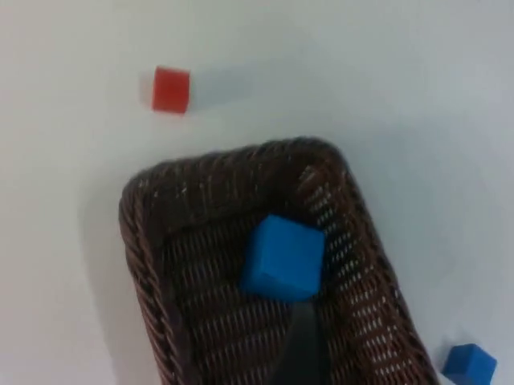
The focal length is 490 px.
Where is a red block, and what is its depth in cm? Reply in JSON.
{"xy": [170, 89], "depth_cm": 42.3}
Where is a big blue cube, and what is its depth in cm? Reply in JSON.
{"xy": [283, 257], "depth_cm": 36.4}
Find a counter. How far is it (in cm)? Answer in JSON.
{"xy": [385, 87], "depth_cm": 53.9}
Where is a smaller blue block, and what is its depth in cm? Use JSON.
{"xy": [467, 365], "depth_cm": 42.7}
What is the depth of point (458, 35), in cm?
60.1
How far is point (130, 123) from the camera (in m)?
0.43
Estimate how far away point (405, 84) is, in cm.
54.8
